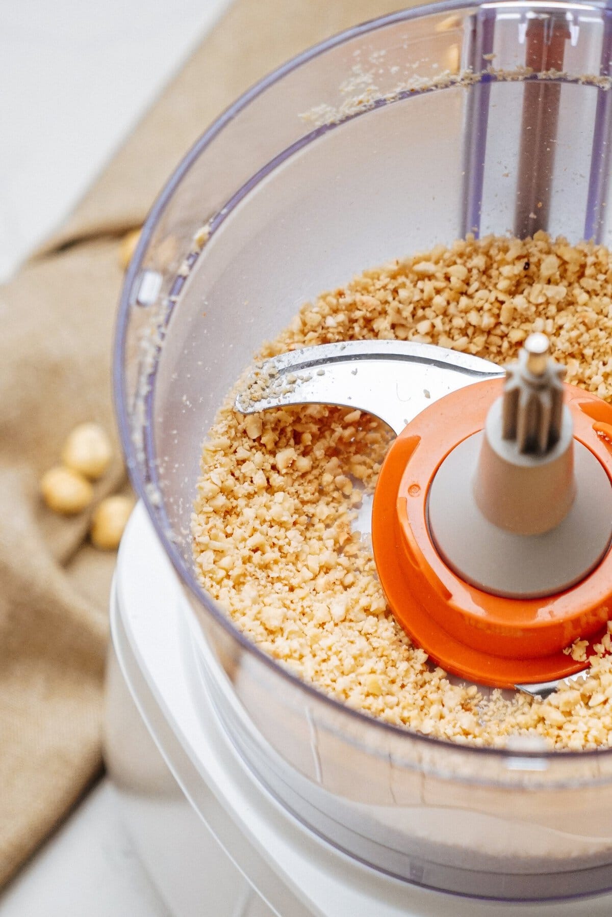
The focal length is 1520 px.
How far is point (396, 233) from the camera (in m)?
0.36
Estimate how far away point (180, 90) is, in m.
0.52
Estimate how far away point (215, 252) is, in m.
0.34
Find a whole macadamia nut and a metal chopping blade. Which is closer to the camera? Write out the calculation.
Whole macadamia nut: pixel (87, 450), depth ≈ 45.6 cm
Metal chopping blade: pixel (370, 389), depth ≈ 33.0 cm
Comparison: 33.0 < 45.6
Closer: metal chopping blade
